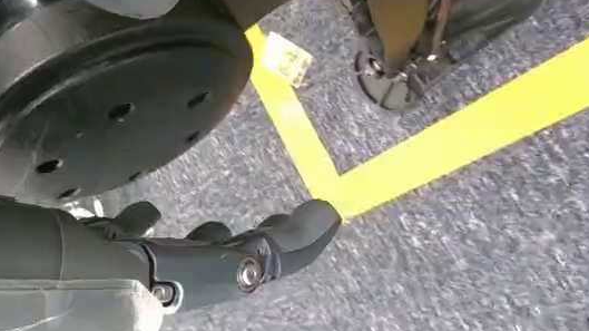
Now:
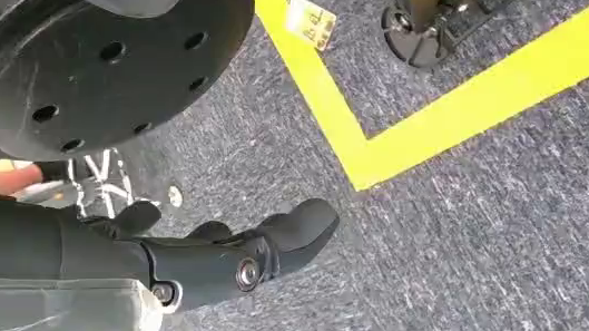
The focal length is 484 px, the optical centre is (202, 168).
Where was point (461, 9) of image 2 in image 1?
[430, 58]
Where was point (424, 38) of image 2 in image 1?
[395, 82]
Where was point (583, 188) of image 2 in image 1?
[540, 231]
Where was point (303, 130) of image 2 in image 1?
[276, 164]
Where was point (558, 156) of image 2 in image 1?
[516, 200]
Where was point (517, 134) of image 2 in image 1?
[479, 177]
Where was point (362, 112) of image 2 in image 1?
[334, 148]
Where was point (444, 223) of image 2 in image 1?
[411, 259]
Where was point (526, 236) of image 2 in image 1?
[487, 275]
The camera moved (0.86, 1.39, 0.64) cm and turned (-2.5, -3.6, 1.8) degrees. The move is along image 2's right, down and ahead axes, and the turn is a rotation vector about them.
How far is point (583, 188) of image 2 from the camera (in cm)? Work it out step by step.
Same point in image 1: (540, 231)
Lens distortion: too large to triangulate
Depth by eye ≈ 52.3 cm
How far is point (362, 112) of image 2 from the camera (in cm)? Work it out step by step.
Same point in image 1: (334, 148)
Lens distortion: small
Without the rotation = (334, 148) rotated by (2.5, 3.6, -1.8) degrees = (367, 121)
Disparity in y = 121 - 112 = 9 px, too small to triangulate
Depth by eye ≈ 70.6 cm
